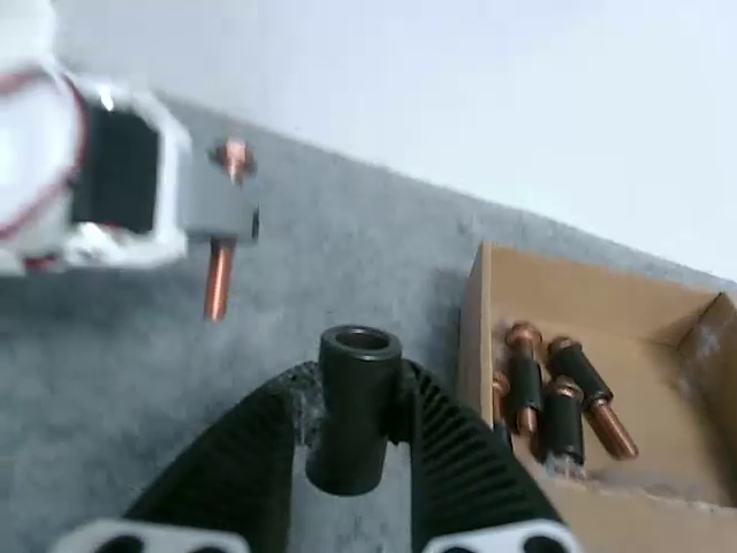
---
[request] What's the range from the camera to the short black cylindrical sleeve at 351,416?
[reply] 11.5 cm.
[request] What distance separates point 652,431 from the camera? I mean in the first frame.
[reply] 29.4 cm.
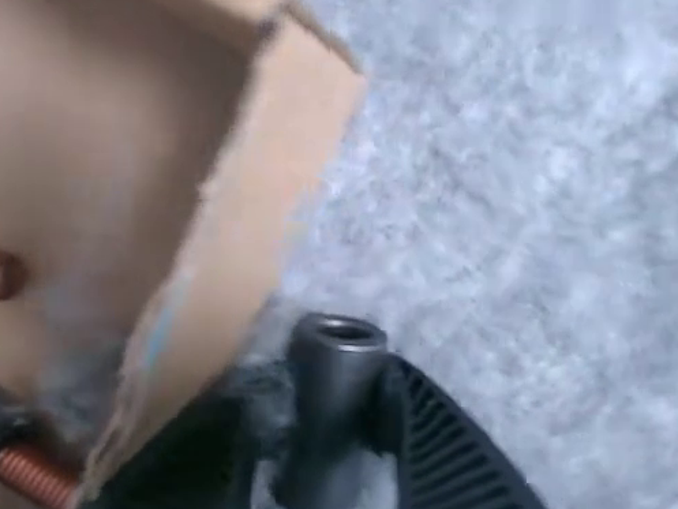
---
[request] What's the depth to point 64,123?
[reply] 13.2 cm.
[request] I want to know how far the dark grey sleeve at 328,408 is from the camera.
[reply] 11.2 cm.
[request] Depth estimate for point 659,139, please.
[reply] 11.1 cm.
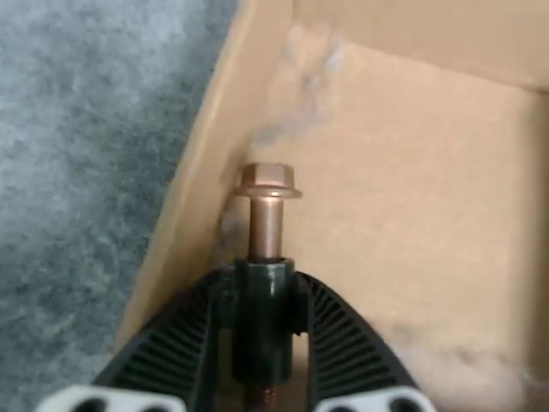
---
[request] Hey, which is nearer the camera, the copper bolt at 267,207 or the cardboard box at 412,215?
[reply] The copper bolt.
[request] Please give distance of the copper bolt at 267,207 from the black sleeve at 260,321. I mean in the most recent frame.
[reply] 3.4 cm.
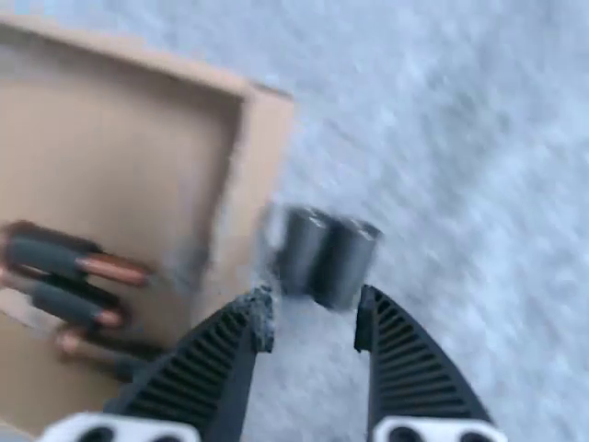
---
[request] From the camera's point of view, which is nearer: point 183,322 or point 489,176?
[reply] Point 489,176.
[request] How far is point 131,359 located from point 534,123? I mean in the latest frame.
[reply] 20.0 cm.
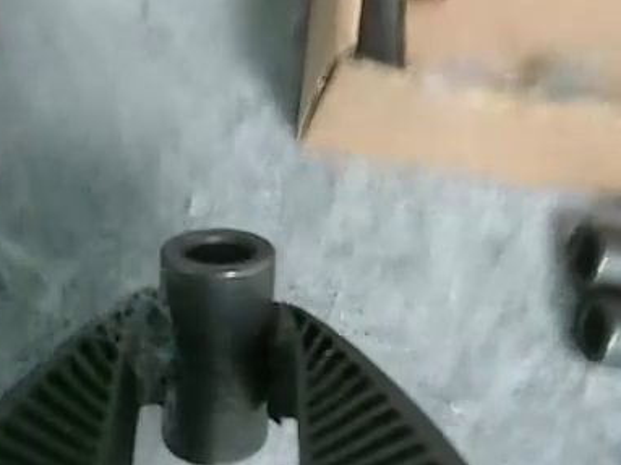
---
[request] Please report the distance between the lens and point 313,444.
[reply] 9.7 cm.
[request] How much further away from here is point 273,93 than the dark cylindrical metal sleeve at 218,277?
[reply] 10.0 cm.
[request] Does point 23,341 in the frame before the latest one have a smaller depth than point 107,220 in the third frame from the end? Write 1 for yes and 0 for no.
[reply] 0
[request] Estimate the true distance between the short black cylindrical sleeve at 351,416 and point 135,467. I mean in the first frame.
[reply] 15.3 cm.
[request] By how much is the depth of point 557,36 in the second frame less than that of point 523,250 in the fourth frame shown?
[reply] 4.7 cm.
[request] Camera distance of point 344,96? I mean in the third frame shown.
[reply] 18.3 cm.
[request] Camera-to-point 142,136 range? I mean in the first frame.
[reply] 14.9 cm.
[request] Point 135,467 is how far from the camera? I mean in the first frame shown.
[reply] 22.2 cm.
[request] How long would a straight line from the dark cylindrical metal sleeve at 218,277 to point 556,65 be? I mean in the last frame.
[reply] 16.2 cm.
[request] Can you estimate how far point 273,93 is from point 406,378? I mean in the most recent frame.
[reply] 8.7 cm.
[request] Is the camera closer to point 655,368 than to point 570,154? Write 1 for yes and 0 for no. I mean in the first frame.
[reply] 1
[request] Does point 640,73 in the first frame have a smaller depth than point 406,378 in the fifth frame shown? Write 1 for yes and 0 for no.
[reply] 0
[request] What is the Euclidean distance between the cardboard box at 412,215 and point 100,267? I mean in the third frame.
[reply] 13.0 cm.
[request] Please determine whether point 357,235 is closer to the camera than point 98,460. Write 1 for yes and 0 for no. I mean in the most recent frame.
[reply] 0
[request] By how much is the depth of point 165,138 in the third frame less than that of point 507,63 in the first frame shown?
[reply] 27.9 cm.
